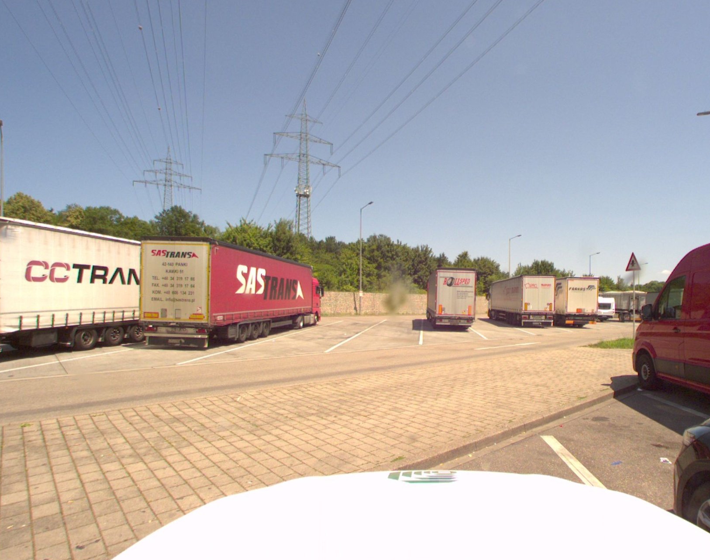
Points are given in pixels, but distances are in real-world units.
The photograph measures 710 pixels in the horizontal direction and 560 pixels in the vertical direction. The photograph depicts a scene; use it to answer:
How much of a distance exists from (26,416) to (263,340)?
13.1 m

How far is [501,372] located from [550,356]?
359 cm

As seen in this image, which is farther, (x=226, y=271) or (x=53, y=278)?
(x=226, y=271)

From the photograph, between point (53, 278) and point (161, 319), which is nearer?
point (53, 278)

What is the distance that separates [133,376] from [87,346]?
6.60 m

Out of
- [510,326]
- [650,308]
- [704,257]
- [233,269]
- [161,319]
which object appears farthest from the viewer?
[510,326]

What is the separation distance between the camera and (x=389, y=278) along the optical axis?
54.3 m

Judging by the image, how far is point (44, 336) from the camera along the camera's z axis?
14491 mm

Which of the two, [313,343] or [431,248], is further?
[431,248]

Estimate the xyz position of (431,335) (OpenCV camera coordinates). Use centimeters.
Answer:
(440, 309, 2335)

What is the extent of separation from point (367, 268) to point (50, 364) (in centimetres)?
4272

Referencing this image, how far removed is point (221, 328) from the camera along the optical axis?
17.7m

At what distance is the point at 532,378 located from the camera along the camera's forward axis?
8.06m

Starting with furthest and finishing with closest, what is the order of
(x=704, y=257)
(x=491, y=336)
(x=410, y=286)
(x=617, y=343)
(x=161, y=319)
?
(x=410, y=286)
(x=491, y=336)
(x=161, y=319)
(x=617, y=343)
(x=704, y=257)

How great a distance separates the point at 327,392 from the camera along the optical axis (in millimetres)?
7155

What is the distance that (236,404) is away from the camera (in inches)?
256

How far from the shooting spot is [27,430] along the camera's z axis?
17.9 ft

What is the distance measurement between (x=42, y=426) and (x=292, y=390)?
321cm

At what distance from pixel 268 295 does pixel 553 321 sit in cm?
2108

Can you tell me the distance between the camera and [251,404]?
641 cm

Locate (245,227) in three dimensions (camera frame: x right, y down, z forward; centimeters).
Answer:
(-1088, -528, 4638)

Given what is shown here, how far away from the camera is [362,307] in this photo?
49.6 meters

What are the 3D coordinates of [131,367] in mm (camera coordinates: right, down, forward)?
(-5993, 2418, 12527)
